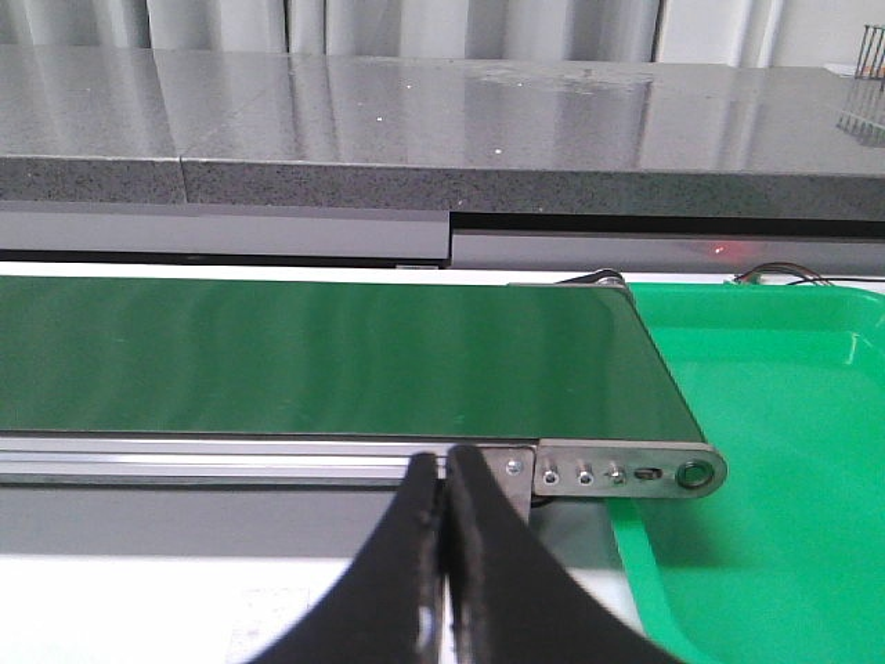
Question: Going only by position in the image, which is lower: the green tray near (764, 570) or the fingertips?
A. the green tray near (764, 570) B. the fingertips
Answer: A

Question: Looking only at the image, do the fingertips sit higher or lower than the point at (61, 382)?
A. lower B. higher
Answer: A

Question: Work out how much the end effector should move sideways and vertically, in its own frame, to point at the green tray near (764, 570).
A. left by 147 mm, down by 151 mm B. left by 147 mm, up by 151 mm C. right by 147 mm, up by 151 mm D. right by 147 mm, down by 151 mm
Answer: D

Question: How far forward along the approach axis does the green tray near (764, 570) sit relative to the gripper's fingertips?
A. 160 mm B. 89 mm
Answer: A

